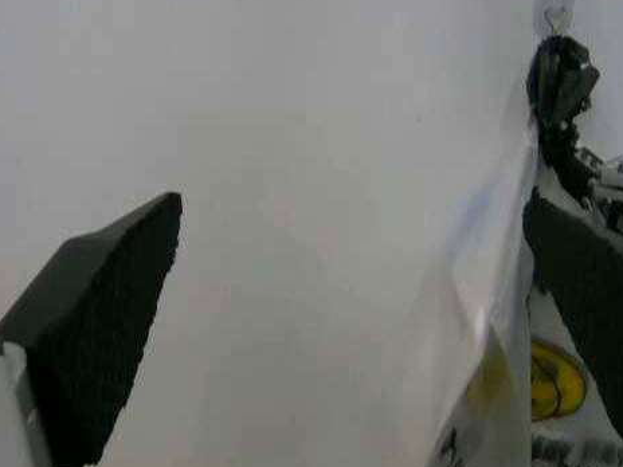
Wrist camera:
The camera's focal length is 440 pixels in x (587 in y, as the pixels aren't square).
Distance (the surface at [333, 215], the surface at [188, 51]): 19 cm
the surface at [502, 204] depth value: 42 cm
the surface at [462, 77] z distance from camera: 44 cm
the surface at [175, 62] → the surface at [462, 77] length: 29 cm
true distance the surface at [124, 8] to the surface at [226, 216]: 18 cm
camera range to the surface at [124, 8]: 41 cm
